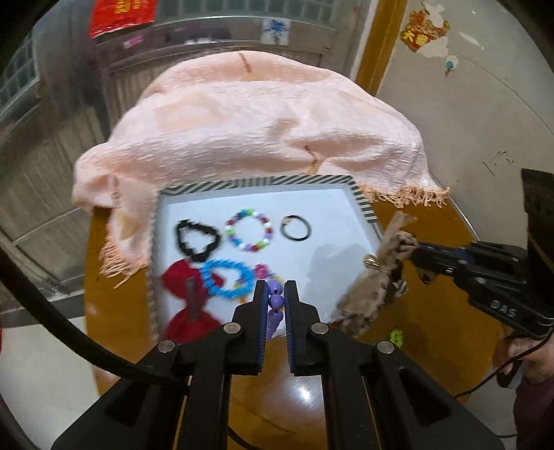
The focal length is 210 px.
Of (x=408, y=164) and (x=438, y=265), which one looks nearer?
(x=438, y=265)

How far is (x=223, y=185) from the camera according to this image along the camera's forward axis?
0.310 metres

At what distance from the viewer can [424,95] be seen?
0.421 meters

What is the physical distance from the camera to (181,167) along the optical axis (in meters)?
0.281

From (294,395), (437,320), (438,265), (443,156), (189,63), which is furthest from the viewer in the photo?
(443,156)

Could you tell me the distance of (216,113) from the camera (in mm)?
283

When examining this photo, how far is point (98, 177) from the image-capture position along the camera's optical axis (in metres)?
0.203

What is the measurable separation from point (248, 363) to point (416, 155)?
48.1cm

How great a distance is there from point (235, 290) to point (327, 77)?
541 mm

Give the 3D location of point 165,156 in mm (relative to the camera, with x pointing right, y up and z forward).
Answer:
(-158, 107, 256)

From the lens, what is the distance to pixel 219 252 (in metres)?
0.281

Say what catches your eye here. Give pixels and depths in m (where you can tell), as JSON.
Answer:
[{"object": "tray", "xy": [311, 181], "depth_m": 0.352}, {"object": "crinkled peach cloth shawl", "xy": [263, 128], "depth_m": 0.298}, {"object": "leopard bow", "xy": [375, 280]}]

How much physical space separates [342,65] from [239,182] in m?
0.563

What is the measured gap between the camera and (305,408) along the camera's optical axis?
0.188 m

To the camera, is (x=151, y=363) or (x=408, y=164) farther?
(x=408, y=164)

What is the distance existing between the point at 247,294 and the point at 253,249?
0.064 m

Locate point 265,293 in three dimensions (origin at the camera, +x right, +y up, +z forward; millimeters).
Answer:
(-6, -32, 109)

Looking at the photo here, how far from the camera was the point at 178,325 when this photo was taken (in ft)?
0.666
